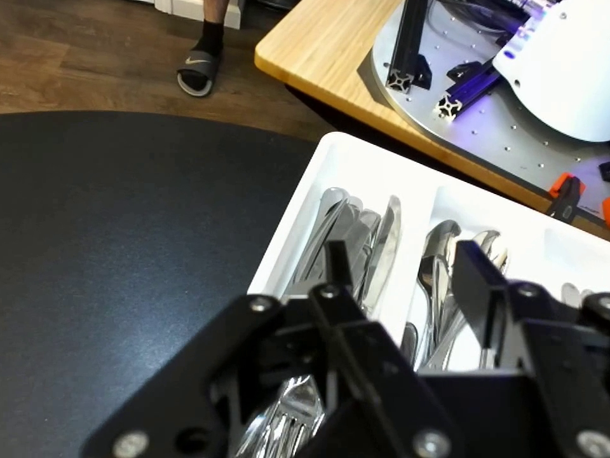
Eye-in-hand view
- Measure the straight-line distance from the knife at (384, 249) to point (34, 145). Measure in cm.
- approx. 28.3 cm
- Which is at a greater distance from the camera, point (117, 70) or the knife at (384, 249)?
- point (117, 70)
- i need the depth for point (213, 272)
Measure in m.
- approx. 0.341 m
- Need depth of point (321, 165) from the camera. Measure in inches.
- approx. 14.1 in
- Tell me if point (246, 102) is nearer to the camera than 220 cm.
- yes
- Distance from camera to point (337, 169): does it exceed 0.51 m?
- no
